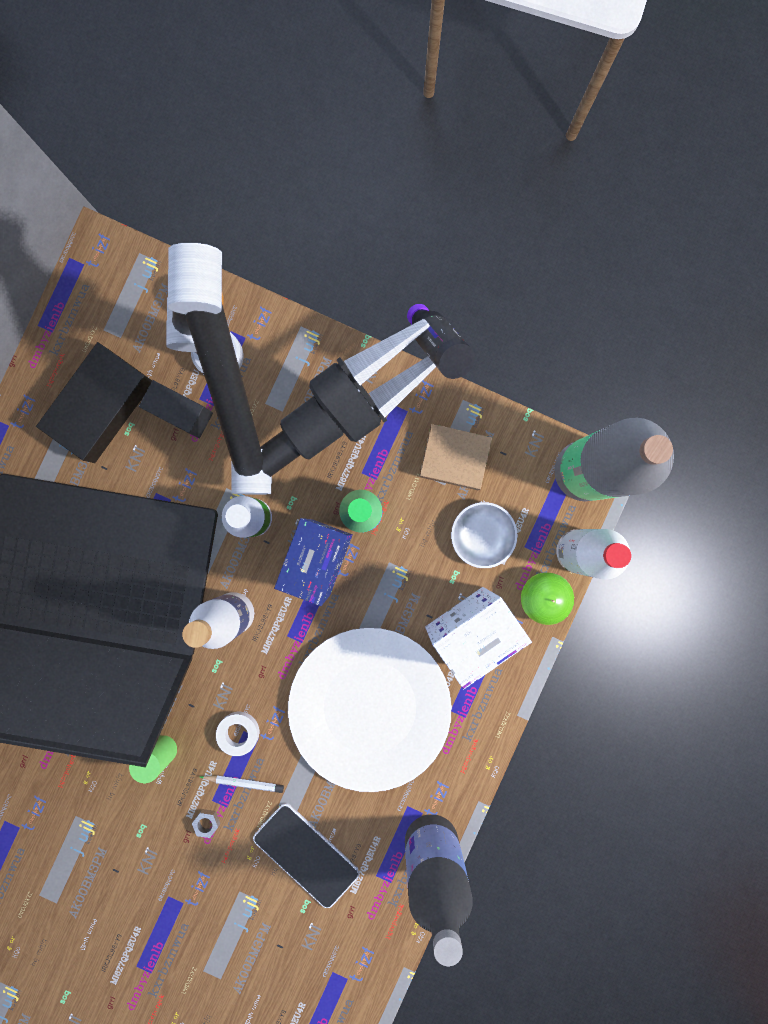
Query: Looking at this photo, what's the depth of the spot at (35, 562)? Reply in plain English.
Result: The spot at (35, 562) has a depth from the camera of 45.1 inches.
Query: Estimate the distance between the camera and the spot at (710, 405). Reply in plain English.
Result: Along the camera's viewing axis, the spot at (710, 405) is 81.1 inches out.
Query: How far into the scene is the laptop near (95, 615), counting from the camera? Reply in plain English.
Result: The distance between the camera and the laptop near (95, 615) comes out to 45.1 inches.
